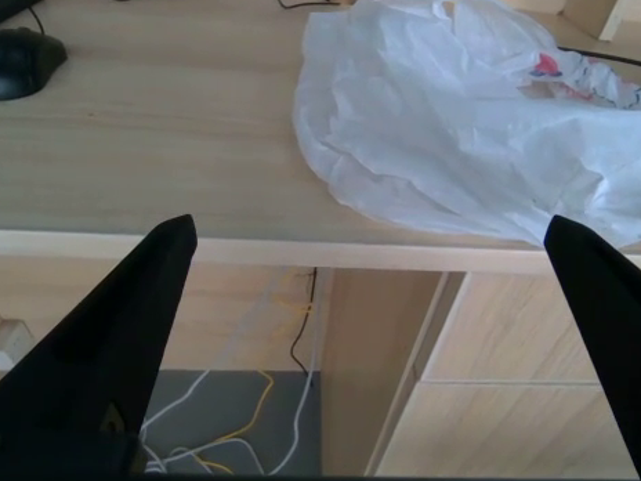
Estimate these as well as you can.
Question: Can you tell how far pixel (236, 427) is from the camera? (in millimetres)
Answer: 1141 mm

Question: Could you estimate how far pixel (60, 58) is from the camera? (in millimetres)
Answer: 403 mm

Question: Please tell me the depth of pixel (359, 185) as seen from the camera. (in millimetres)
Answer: 292 mm

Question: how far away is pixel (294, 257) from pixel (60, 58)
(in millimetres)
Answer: 298 mm

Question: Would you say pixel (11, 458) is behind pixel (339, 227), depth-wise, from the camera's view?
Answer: Nope

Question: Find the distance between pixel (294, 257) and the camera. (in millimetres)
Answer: 278 mm

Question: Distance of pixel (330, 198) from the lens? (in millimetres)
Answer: 301 mm

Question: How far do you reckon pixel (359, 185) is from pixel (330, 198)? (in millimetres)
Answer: 22 mm

